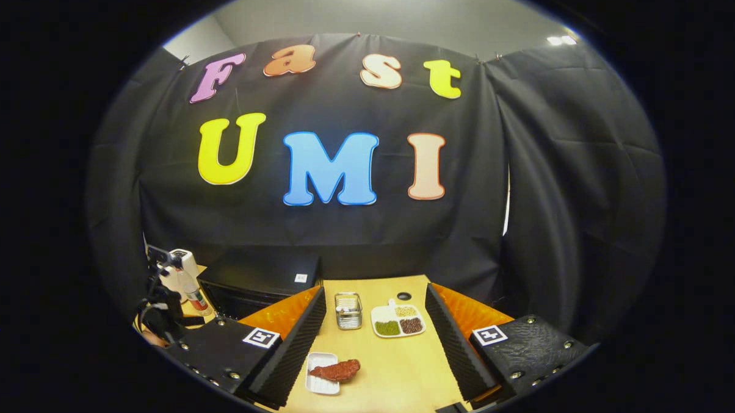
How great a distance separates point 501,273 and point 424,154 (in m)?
0.713

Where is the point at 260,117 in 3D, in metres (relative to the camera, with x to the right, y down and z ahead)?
(-0.405, -0.379, 0.584)

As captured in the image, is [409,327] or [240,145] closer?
[409,327]

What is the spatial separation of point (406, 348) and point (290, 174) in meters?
0.712

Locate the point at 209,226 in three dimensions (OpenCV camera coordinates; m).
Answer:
(-0.658, 0.091, 0.610)

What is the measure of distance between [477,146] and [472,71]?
1.701ft

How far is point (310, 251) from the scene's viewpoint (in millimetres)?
695

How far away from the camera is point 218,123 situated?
1.792 ft

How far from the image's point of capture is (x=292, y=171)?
0.644m

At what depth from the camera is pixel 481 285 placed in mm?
720

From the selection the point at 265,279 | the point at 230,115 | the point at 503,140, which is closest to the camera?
the point at 265,279

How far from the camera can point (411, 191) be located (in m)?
0.718

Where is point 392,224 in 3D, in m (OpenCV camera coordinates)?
(0.095, 0.075, 0.726)

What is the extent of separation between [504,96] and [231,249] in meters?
1.419

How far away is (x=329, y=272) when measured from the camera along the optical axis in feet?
2.352

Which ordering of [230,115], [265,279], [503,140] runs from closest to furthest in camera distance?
[265,279] → [230,115] → [503,140]

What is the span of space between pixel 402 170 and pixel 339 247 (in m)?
0.401

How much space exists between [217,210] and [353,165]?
579 millimetres

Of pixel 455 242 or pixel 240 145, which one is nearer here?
pixel 240 145

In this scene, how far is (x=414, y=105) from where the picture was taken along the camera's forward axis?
66.8 cm

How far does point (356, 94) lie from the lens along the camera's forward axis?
0.629 metres

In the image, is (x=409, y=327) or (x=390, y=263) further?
(x=390, y=263)

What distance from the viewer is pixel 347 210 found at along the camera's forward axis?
694 mm
